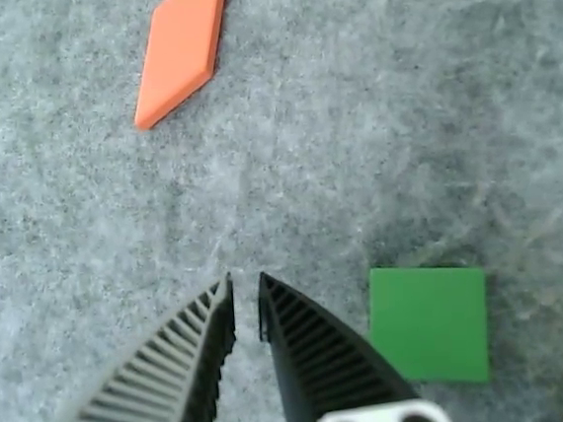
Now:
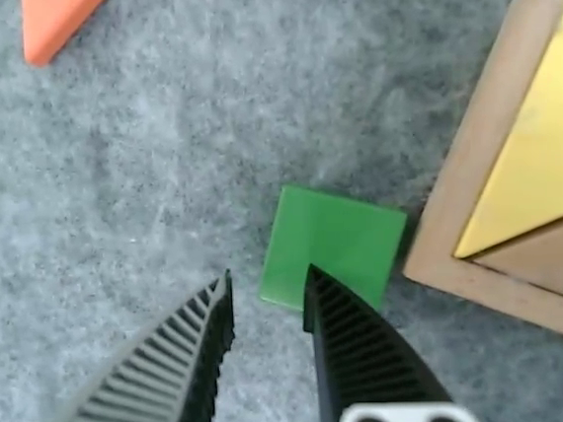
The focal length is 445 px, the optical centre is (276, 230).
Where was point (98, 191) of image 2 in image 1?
[167, 229]
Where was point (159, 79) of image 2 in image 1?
[230, 146]
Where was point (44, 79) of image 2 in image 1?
[144, 140]
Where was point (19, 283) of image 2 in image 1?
[86, 301]
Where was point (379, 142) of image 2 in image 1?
[403, 207]
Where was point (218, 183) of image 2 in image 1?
[266, 230]
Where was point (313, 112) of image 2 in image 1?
[349, 180]
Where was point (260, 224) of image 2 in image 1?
[297, 267]
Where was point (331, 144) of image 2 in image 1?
[362, 205]
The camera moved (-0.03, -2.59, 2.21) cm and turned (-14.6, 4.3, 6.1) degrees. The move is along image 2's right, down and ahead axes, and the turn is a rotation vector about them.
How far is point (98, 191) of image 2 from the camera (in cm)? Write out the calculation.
In image 1: (167, 229)
Lens distortion: small
Without the rotation = (167, 229) rotated by (14.6, -4.3, -6.1) degrees = (121, 126)
Disparity in y = 126 - 191 = -65 px
Pixels from centre = 126 - 230 = -104 px
Depth = (focal length × move down - pixels from centre × move ahead) / disparity = (445 × (-2.59) - (-104) × 2.21) / (-65) = (-1152.55 - (-229.84)) / (-65) = -922.71 / (-65) = 14.2 cm
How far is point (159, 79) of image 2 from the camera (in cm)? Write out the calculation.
In image 1: (230, 146)
Lens distortion: small
Without the rotation = (230, 146) rotated by (14.6, -4.3, -6.1) degrees = (174, 26)
Disparity in y = 26 - 79 = -53 px
Pixels from centre = 26 - 230 = -204 px
Depth = (focal length × move down - pixels from centre × move ahead) / disparity = (445 × (-2.59) - (-204) × 2.21) / (-53) = (-1152.55 - (-450.84)) / (-53) = -701.71 / (-53) = 13.2 cm
